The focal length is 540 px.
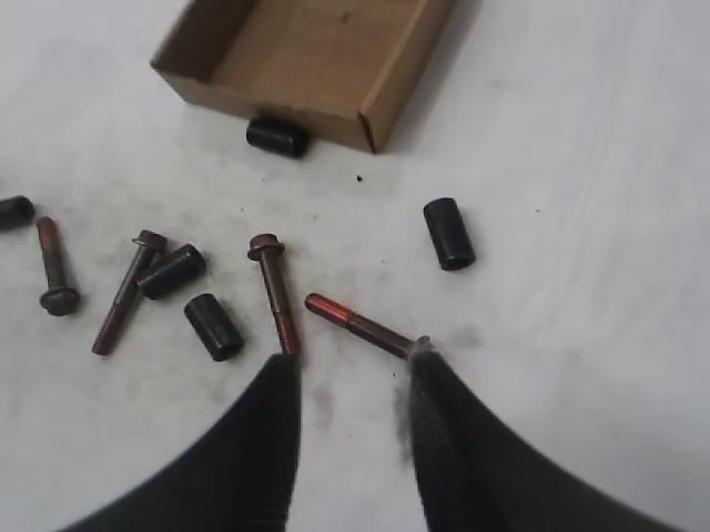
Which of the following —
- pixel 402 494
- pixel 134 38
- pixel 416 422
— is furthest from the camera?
pixel 134 38

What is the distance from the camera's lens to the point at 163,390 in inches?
11.29

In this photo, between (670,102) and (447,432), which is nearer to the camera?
(447,432)

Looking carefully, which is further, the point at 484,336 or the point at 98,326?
the point at 98,326

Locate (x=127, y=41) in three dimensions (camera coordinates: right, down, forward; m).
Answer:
(-0.168, -0.147, 0.401)

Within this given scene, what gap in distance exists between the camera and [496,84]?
0.997 ft

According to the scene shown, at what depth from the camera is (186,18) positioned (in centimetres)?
33.3

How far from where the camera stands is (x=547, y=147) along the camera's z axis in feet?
0.921

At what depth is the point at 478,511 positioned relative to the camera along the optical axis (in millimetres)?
67

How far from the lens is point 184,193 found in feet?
1.091

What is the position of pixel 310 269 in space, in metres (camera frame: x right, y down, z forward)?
(-0.025, 0.015, 0.290)

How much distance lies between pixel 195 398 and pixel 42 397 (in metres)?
0.095

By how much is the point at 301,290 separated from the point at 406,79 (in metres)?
0.129

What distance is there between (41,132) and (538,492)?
1.369ft

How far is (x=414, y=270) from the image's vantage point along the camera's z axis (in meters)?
0.274

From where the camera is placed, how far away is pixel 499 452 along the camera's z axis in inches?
3.09

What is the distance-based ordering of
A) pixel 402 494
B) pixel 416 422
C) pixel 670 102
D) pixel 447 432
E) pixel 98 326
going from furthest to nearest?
1. pixel 98 326
2. pixel 670 102
3. pixel 402 494
4. pixel 416 422
5. pixel 447 432

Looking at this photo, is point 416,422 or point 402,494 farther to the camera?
point 402,494

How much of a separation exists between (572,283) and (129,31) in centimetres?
35.5

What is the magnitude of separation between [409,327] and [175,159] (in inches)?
7.36

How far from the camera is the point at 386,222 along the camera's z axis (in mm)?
289

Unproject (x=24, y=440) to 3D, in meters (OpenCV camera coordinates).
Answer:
(-0.180, 0.108, 0.298)

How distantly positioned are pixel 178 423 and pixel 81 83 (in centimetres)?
26.2
